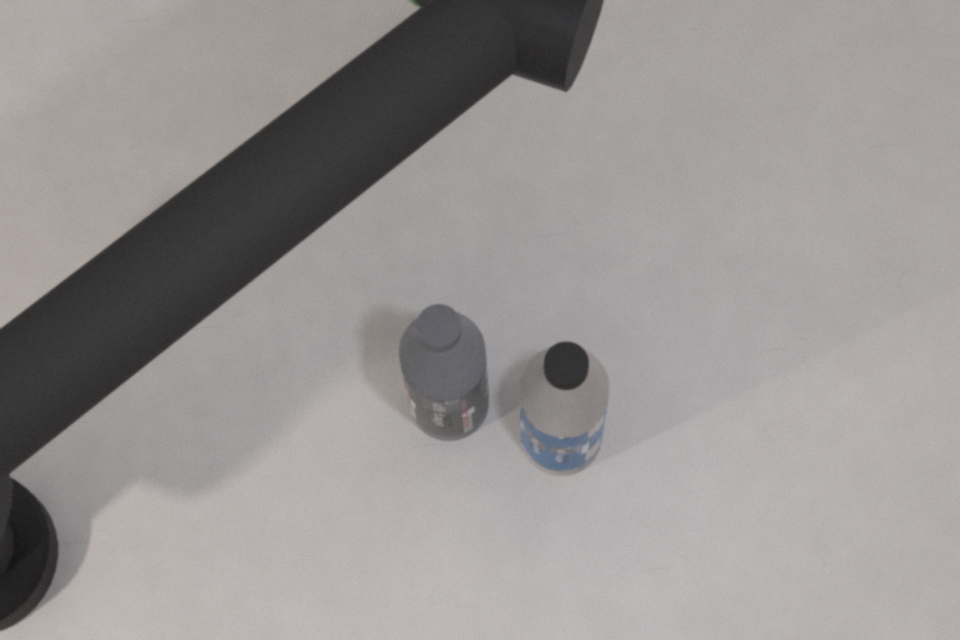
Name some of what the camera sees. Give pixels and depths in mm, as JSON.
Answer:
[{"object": "bottle", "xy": [445, 373], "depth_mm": 1269}]

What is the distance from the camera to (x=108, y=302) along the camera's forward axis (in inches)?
42.92

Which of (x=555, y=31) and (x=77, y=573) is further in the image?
(x=77, y=573)

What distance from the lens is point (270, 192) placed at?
1126 millimetres

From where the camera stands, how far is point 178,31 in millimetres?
1523

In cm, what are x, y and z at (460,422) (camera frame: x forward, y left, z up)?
(136.4, 1.4, -7.5)

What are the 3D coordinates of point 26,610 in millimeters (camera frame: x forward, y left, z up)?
(1360, 331, -212)

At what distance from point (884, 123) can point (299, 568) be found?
0.578m

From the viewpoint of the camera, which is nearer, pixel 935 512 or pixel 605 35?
pixel 935 512

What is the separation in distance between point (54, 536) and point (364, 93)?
447 mm

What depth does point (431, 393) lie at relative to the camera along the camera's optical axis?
1.289m

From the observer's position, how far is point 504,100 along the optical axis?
1496mm

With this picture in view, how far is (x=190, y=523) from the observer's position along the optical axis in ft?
4.569

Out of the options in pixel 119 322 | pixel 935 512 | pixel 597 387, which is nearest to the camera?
pixel 119 322

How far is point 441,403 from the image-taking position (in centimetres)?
130.9

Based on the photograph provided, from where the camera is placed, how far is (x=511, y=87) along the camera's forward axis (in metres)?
1.500

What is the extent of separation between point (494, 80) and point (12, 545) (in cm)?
49.7

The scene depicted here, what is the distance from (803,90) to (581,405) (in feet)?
1.273
